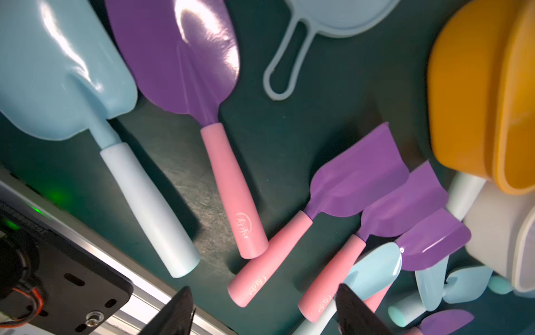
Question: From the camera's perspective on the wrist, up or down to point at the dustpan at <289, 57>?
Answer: Up

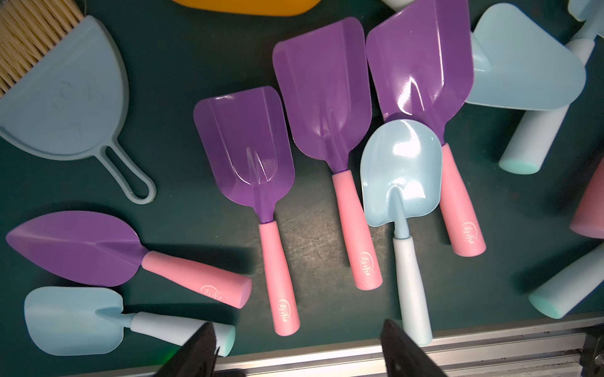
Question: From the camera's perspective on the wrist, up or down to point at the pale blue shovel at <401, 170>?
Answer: Up

